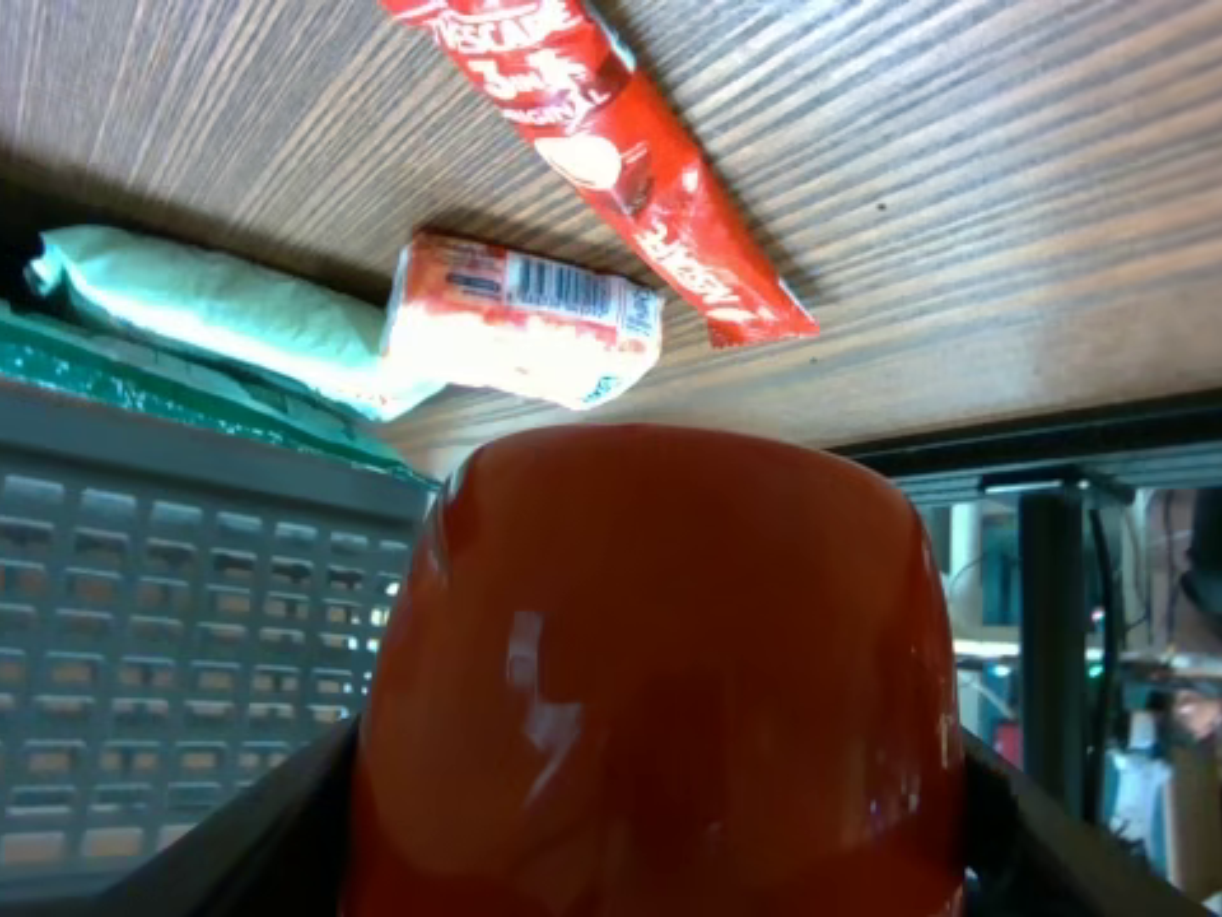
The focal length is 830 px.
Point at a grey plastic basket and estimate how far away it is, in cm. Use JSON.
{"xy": [123, 571], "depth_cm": 46.9}
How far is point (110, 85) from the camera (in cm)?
17.4
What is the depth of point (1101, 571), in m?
0.359
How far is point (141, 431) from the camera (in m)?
0.490
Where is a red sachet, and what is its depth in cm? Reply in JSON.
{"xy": [535, 49], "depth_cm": 13.6}
